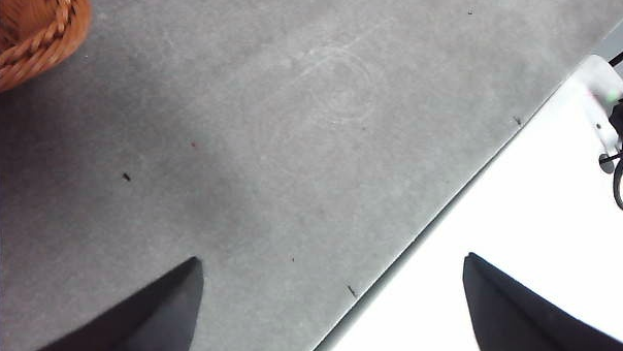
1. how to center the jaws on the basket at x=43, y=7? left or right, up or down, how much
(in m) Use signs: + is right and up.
-0.147, 0.058
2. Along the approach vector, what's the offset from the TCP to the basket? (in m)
0.141
